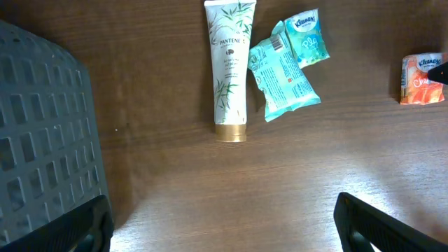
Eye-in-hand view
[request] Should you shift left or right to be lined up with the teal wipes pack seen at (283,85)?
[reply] Right, no doubt.
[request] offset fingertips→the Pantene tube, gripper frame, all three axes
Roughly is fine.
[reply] To get to the Pantene tube: 1 cm to the right, 8 cm up and 30 cm forward.
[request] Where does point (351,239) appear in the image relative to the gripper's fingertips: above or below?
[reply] In the image, point (351,239) is below the gripper's fingertips.
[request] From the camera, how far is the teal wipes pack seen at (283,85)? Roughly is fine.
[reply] I'd say 33 cm.
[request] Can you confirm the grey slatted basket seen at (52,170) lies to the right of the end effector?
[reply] Nope
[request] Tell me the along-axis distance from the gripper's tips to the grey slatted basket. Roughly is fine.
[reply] 13 cm forward.
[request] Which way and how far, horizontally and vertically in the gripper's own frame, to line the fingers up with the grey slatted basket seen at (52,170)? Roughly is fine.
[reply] To line the gripper up with the grey slatted basket seen at (52,170) in its own frame, it should move 19 cm to the left and 8 cm down.
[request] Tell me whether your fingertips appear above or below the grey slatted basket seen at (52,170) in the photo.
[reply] In the photo, the fingertips are below the grey slatted basket seen at (52,170).
